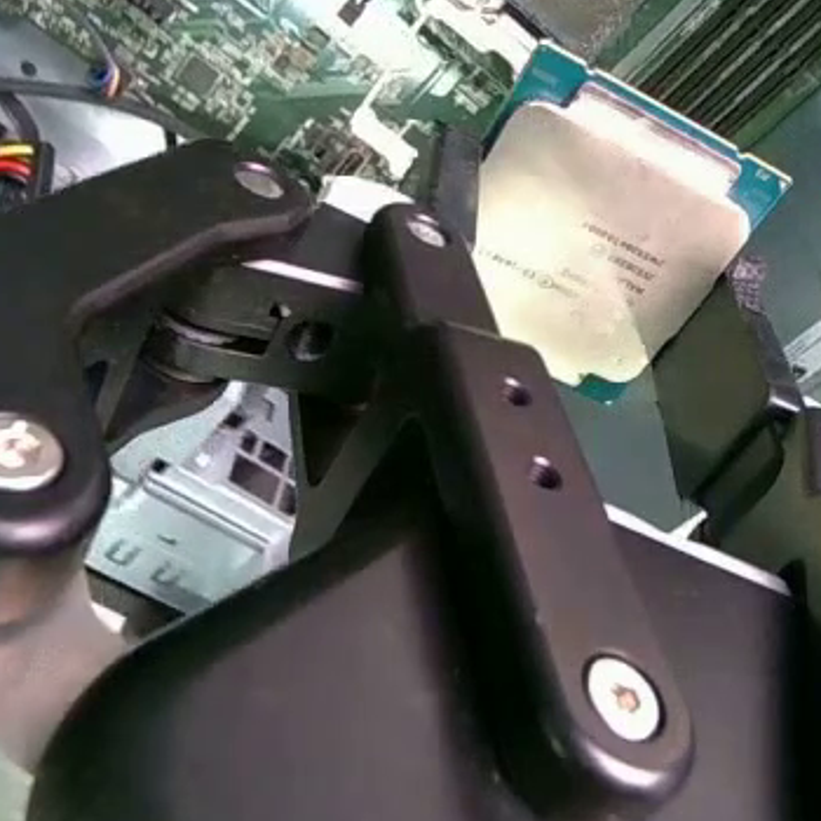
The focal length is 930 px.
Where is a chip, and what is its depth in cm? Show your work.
Location: (620, 226)
Edge pixels: (480, 167), (704, 295)
Apparent span = √((704 - 480)² + (295 - 167)²) = 258 px
Physical span ≈ 4.2 cm
Distance from the camera = focal length · physical span / apparent span = 930 · 4.2 / 258 = 15.1 cm
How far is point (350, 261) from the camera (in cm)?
10.9
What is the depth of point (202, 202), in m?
0.096
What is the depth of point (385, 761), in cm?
5.8
